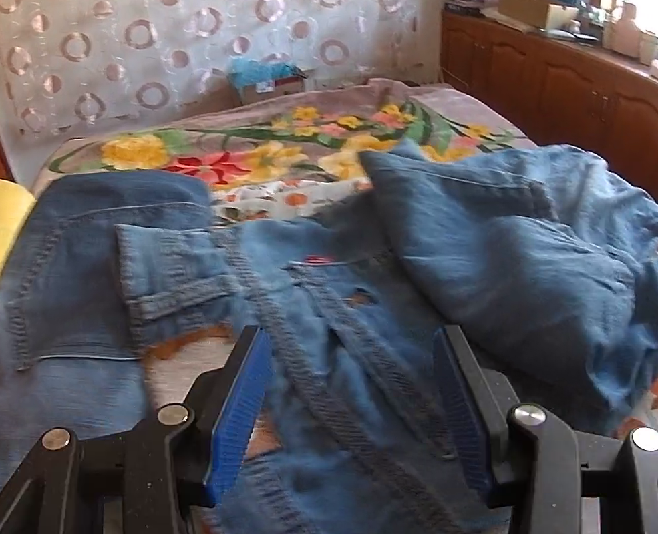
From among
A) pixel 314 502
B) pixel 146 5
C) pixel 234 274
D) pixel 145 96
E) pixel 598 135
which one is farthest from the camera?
pixel 145 96

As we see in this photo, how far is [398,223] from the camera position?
29.1cm

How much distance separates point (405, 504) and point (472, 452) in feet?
0.377

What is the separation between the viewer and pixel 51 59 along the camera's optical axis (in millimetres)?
1408

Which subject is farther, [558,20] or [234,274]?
[558,20]

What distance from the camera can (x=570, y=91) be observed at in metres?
1.303

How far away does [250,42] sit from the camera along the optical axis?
1.723 meters

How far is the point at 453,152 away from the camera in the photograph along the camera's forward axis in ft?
3.375

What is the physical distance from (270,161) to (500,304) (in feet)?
2.890

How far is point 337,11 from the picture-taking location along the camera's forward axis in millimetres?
1718

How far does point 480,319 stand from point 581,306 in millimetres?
57

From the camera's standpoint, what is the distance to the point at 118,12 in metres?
1.408

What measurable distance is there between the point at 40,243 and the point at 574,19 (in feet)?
6.428

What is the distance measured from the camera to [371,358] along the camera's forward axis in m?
0.216

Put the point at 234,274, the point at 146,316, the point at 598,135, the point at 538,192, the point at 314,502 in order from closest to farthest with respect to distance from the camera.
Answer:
the point at 314,502 → the point at 146,316 → the point at 234,274 → the point at 538,192 → the point at 598,135

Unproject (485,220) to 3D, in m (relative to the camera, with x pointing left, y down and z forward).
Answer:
(-0.116, -0.033, 0.289)

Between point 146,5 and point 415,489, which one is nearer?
point 415,489

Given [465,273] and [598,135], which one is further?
[598,135]

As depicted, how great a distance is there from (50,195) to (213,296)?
0.637 feet

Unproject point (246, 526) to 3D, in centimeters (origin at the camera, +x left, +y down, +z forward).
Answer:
(3.8, 11.5, 15.3)

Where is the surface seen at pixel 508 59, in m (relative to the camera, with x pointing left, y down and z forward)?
(-0.796, -0.920, 1.548)

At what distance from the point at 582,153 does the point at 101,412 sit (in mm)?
524

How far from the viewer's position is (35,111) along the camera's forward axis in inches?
59.84
